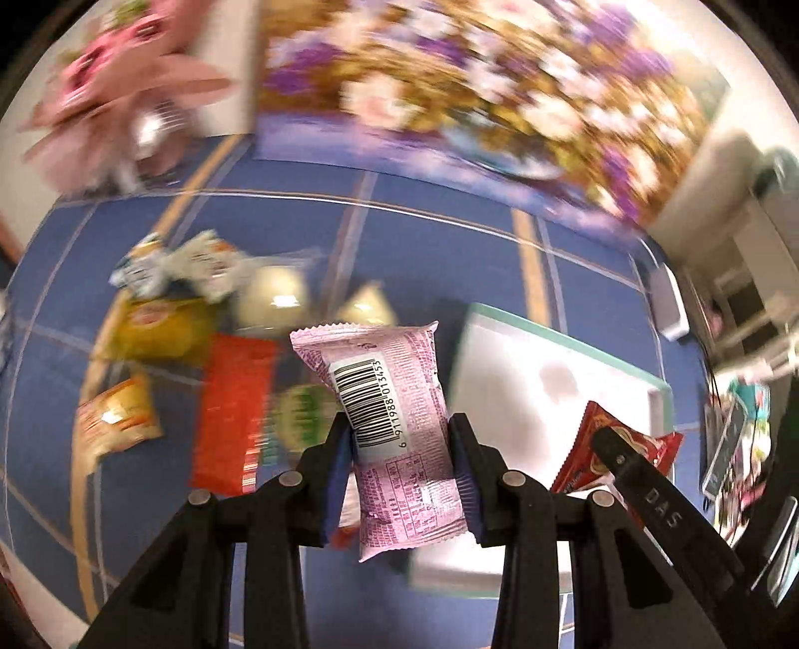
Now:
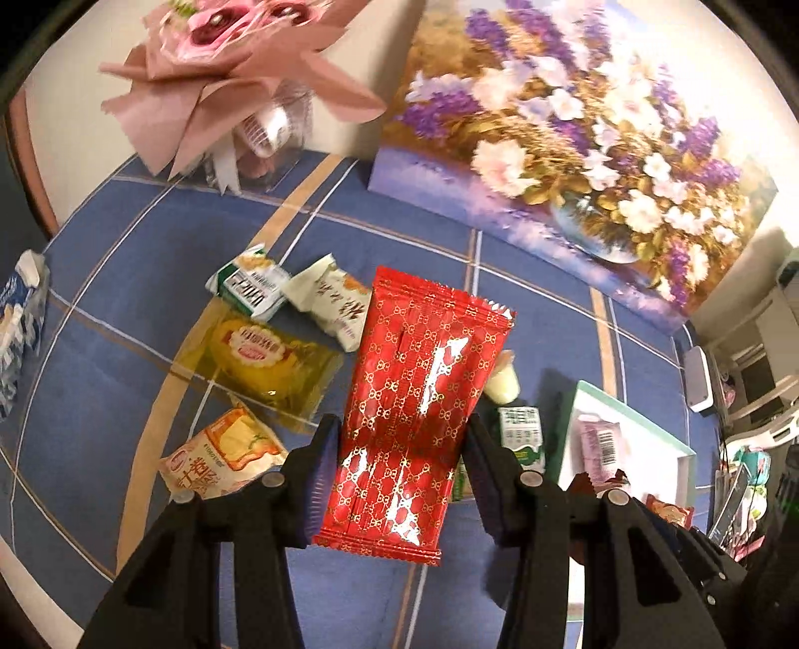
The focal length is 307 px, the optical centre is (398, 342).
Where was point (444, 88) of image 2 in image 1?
[299, 45]
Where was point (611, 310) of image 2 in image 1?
[542, 231]
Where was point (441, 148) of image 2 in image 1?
[311, 101]
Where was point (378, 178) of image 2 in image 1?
[263, 146]
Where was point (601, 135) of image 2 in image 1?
[479, 42]
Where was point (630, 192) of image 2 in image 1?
[533, 97]
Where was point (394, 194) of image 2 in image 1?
[280, 157]
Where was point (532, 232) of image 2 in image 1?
[429, 160]
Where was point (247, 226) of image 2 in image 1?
[146, 220]
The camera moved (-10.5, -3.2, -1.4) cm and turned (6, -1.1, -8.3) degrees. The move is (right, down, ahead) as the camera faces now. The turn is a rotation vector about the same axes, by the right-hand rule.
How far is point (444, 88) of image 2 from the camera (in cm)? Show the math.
In image 1: (299, 45)
Lens distortion: too large to triangulate
Depth by eye ≈ 25.0 cm
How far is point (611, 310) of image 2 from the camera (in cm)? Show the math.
In image 1: (542, 231)
Lens distortion: too large to triangulate
Depth by eye ≈ 38.0 cm
